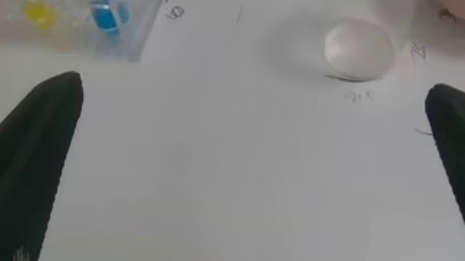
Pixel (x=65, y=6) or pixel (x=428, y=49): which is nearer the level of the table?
pixel (x=428, y=49)
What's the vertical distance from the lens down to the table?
0.337 meters
